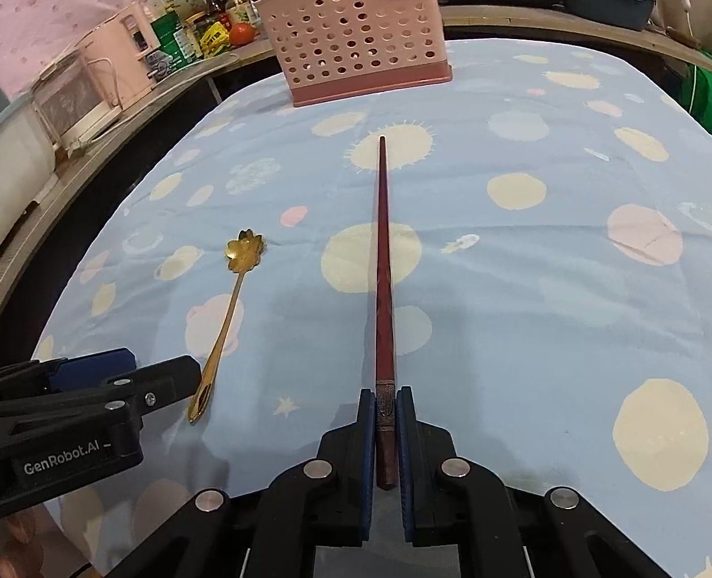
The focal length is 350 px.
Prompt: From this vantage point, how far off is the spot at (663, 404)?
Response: 9.1 cm

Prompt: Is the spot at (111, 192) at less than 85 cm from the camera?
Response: yes

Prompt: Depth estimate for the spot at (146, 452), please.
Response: 14.4 cm

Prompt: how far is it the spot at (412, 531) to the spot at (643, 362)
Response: 11.6 cm

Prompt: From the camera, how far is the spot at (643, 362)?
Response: 10.4 cm

